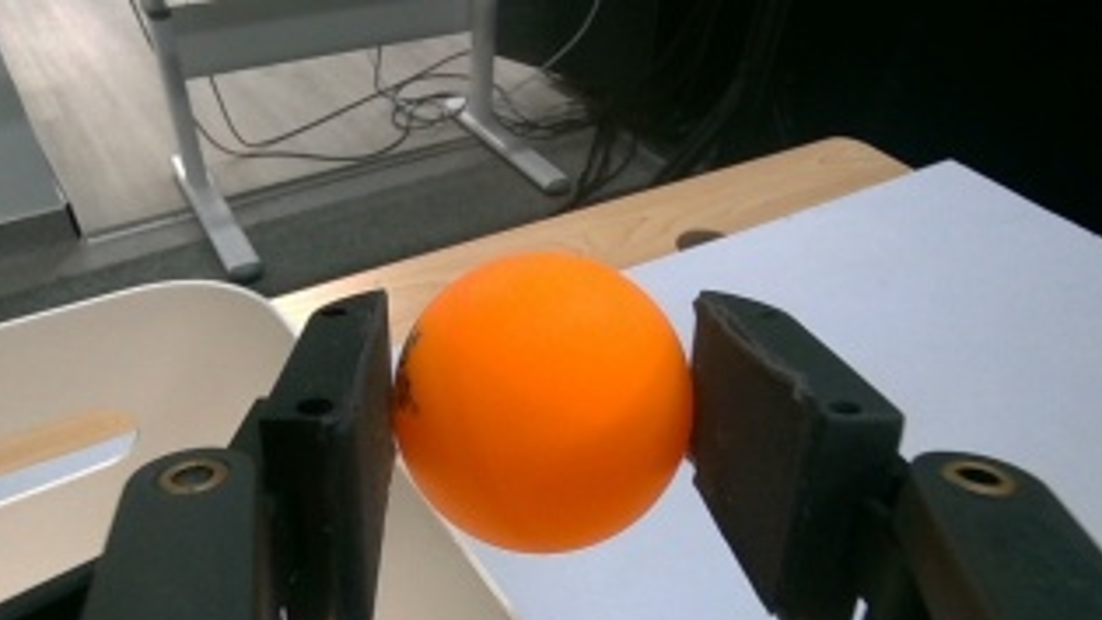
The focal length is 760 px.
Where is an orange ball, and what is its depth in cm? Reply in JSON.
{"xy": [540, 373], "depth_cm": 10.5}
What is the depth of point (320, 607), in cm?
8.9
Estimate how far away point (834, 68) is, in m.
1.500
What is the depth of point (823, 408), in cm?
8.2
